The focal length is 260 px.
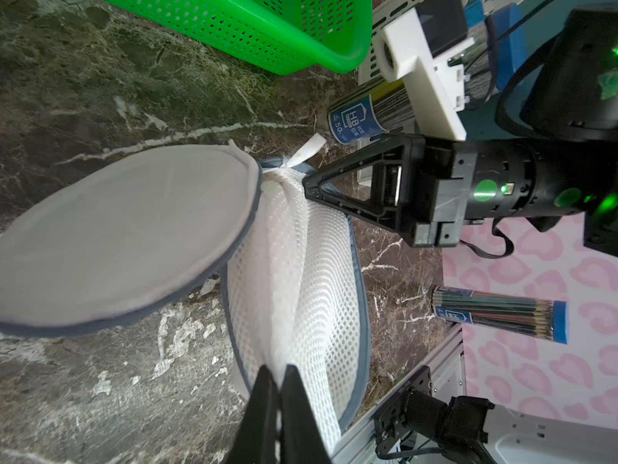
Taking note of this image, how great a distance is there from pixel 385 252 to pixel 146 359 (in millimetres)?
395

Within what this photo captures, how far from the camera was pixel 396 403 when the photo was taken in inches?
19.11

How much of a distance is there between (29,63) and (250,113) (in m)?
0.187

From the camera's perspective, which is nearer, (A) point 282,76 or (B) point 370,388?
(A) point 282,76

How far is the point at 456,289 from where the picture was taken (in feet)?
1.997

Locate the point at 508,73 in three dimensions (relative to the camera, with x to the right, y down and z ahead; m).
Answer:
(0.179, -0.135, 0.260)

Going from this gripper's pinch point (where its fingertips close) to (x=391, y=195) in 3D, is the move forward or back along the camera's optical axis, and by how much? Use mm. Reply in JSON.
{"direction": "forward", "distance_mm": 101}

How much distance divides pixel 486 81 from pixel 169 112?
0.998 feet

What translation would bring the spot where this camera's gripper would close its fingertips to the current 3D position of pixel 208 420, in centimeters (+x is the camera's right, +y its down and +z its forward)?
(-9.2, 13.0, 15.9)

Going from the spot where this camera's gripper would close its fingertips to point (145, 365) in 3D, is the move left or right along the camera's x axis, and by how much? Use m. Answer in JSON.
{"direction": "left", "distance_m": 0.134}

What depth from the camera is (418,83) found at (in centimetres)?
17.4

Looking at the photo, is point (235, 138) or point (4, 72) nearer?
point (4, 72)

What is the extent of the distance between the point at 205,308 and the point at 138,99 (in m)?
0.194

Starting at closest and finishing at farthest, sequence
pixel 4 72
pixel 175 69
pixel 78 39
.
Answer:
pixel 4 72, pixel 78 39, pixel 175 69

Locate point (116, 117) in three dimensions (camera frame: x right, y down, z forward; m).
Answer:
(-0.164, -0.091, 0.202)

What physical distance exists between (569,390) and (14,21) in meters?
0.998

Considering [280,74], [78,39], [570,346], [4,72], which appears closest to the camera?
[4,72]

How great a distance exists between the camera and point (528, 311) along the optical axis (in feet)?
1.694

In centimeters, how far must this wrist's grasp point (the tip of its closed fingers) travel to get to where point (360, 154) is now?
14.8

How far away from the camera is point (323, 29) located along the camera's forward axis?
315mm

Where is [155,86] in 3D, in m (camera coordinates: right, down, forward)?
(-0.142, -0.126, 0.224)

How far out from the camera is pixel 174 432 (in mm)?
230

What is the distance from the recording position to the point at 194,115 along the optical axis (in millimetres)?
248

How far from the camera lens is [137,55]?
0.214 meters

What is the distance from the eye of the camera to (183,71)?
24.1 cm

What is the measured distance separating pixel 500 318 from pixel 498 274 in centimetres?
17.6

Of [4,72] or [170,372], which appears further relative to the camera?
[170,372]
